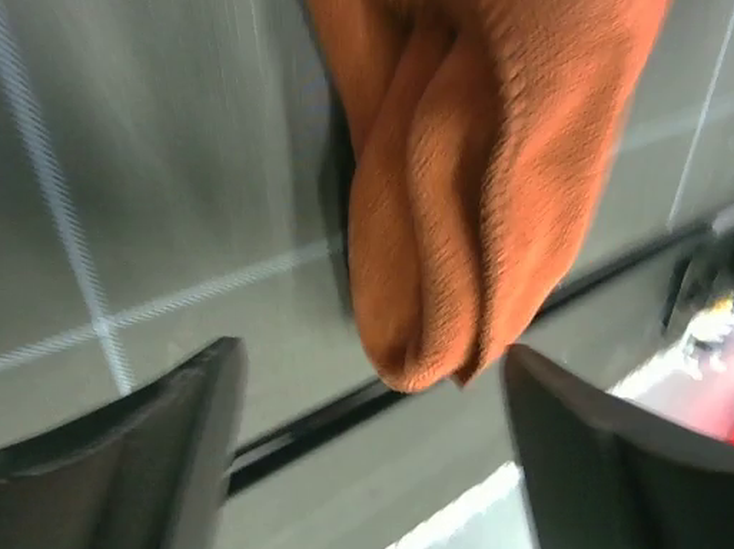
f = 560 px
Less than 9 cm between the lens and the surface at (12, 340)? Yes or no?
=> no
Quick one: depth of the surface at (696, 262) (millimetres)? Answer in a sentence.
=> The surface at (696, 262) appears at a camera distance of 375 mm.
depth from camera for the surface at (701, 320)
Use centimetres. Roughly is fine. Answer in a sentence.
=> The surface at (701, 320) is at a depth of 43 cm.
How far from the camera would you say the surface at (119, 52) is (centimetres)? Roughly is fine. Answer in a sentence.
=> The z-distance from the camera to the surface at (119, 52) is 13 cm.
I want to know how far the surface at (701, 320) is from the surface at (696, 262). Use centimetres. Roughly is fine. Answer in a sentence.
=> The real-world distance between the surface at (701, 320) and the surface at (696, 262) is approximately 8 cm.
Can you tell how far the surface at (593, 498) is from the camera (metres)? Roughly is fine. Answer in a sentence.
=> The surface at (593, 498) lies at roughly 0.09 m from the camera.
